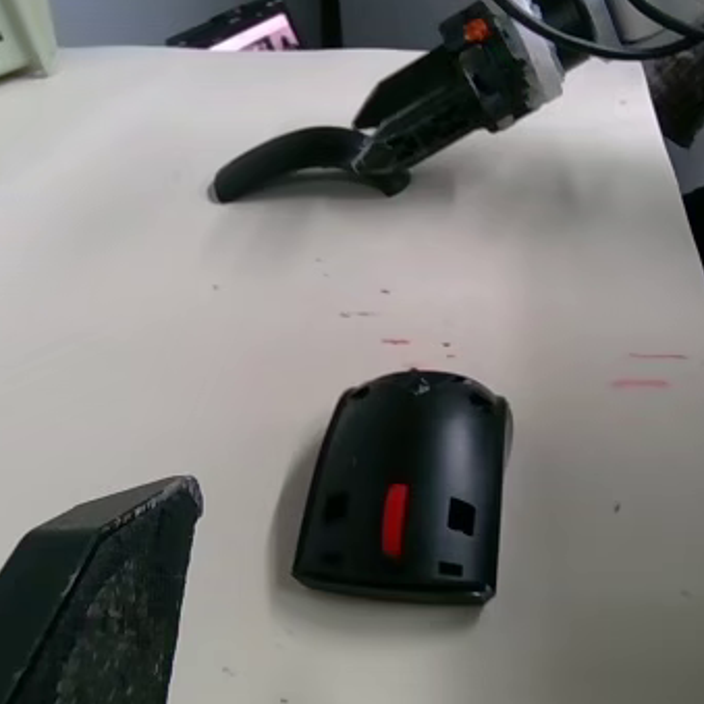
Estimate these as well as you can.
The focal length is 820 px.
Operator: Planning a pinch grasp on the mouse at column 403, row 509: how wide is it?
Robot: approximately 56 millimeters
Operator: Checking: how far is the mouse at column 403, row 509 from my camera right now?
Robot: approximately 226 millimeters
